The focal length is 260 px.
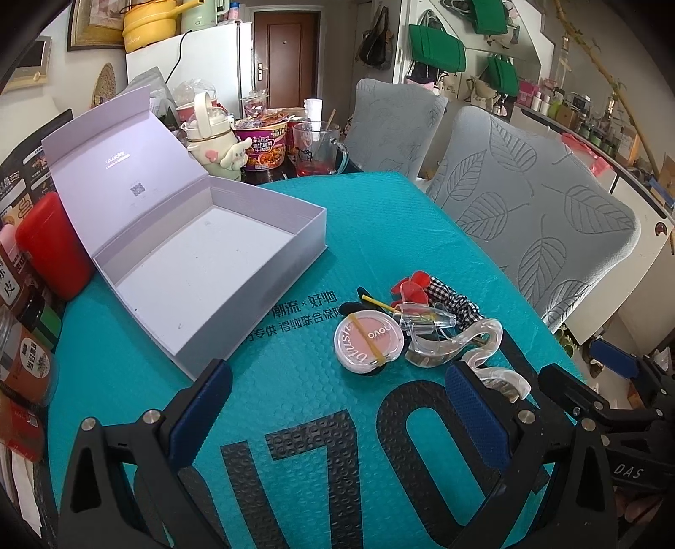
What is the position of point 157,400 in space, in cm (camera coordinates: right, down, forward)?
(-16.2, 10.4, 17.8)

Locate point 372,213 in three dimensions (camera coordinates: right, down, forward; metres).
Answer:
(0.054, -0.107, 0.373)

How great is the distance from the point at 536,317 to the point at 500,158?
1.080 ft

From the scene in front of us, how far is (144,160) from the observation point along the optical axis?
282 millimetres

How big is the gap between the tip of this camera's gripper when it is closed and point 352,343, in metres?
0.07

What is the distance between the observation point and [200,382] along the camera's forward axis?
0.08 m

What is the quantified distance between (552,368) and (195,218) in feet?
1.48

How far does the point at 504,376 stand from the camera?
0.18 m

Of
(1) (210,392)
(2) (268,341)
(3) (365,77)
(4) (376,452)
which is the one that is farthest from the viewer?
(3) (365,77)

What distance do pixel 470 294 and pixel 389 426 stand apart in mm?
185

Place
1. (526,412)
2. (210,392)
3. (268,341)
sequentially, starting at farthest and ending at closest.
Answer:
(268,341) → (210,392) → (526,412)

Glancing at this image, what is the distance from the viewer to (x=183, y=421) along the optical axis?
0.207 feet

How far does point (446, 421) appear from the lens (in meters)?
0.19

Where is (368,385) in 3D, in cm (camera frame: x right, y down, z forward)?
(2.7, 8.4, 20.9)

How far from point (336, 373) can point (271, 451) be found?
8.7 cm

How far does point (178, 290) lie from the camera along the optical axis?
10.31 inches

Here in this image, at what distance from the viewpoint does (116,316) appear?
231 millimetres

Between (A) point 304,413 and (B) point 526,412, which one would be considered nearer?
(B) point 526,412

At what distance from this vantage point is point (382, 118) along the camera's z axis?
722mm

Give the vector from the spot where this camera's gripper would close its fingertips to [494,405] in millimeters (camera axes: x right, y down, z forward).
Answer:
(54, 6, -62)

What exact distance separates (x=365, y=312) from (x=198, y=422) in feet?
0.53

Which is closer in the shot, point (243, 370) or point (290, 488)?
point (290, 488)

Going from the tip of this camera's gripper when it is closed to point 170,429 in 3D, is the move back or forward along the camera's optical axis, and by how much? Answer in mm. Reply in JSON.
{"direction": "back", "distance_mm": 73}

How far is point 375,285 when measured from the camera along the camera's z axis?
0.29 metres

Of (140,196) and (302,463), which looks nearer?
(302,463)

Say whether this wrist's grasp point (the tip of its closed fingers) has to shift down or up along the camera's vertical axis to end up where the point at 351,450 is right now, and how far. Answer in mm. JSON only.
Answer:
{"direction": "down", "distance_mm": 91}

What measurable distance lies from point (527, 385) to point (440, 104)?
2.197 feet
